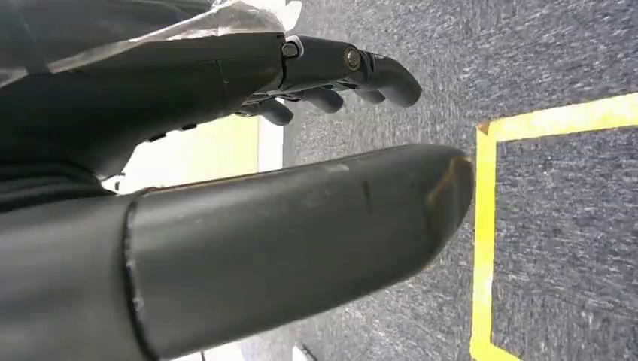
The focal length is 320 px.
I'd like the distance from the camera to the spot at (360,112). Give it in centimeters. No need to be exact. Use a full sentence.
The spot at (360,112) is at a depth of 91 cm.
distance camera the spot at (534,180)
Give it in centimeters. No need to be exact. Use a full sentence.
The distance between the lens and the spot at (534,180) is 49 cm.
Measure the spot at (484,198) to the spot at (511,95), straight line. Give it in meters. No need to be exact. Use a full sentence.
The spot at (484,198) and the spot at (511,95) sit about 0.18 m from each other.
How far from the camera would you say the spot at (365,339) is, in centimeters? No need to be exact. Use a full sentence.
The z-distance from the camera to the spot at (365,339) is 88 cm.
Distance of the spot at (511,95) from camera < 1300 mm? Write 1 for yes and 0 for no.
1
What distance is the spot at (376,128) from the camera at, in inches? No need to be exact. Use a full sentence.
Measured from the camera, the spot at (376,128) is 33 in away.
